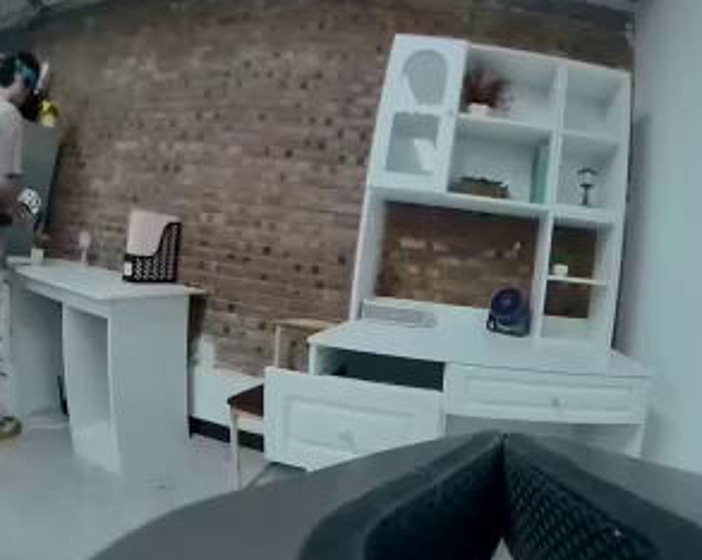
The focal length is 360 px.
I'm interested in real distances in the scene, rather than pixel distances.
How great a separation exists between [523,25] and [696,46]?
0.91 metres

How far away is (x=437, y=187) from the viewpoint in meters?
1.28

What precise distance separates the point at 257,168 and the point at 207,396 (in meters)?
1.17

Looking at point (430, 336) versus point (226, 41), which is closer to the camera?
point (430, 336)

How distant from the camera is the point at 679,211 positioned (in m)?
0.94

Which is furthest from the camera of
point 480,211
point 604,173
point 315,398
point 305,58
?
point 305,58

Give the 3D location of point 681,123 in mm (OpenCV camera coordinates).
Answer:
(1224, -626, 918)

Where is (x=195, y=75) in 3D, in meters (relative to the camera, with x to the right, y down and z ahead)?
(-0.946, -1.104, 1.963)

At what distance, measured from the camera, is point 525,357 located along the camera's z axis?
99.0cm

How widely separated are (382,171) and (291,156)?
2.111ft

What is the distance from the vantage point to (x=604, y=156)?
121.6 cm

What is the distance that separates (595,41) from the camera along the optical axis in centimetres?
135.9

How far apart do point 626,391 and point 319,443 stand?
2.734ft

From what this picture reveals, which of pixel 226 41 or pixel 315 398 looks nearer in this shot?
pixel 315 398

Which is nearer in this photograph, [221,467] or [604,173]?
[604,173]

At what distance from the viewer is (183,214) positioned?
197.6 centimetres

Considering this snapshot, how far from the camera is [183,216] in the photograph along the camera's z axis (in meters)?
1.98

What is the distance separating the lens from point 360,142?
1.71m

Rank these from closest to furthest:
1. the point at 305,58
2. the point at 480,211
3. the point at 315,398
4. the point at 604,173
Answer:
1. the point at 315,398
2. the point at 604,173
3. the point at 480,211
4. the point at 305,58

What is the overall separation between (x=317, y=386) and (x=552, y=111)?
1.34m

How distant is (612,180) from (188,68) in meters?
2.32

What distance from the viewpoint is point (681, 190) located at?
922mm

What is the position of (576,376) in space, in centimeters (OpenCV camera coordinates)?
(59.8, 28.7, 85.1)
